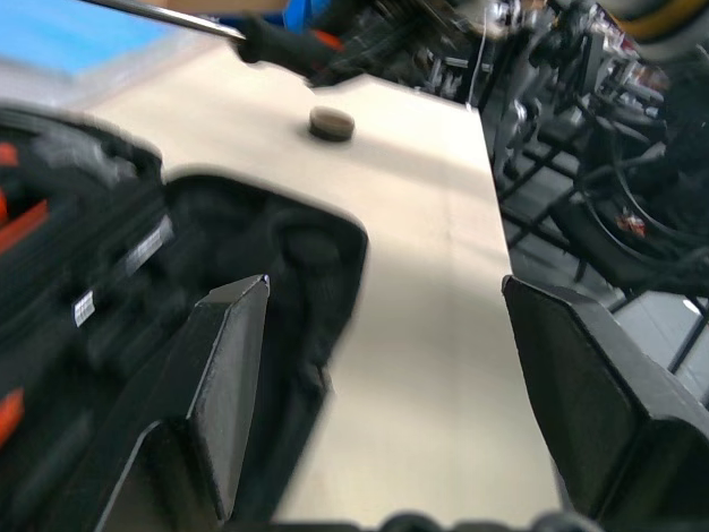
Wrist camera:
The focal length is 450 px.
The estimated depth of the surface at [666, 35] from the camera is 10.7 inches.
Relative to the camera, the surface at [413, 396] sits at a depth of 8.9 inches.
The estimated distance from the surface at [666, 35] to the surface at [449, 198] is 7.8 inches.
